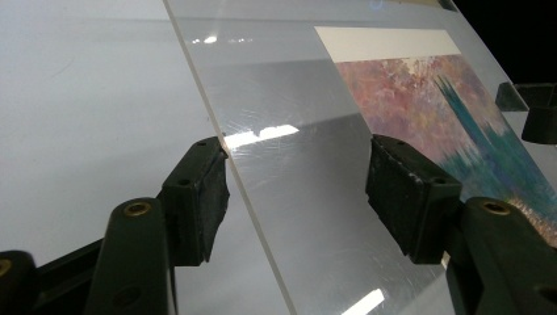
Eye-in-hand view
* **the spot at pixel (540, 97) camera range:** 8.8 in
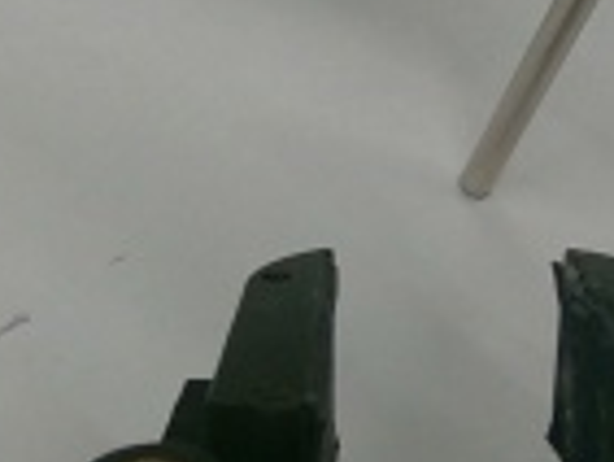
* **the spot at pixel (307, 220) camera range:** 6.3 in
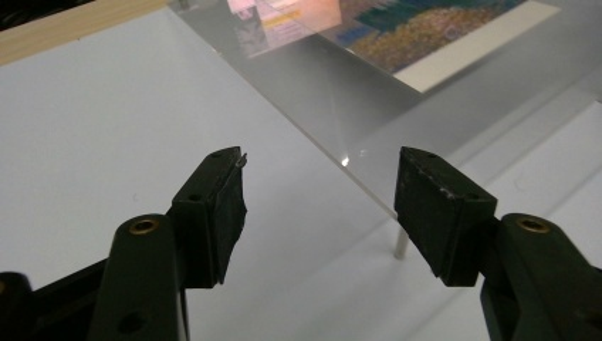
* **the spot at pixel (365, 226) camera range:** 7.7 in
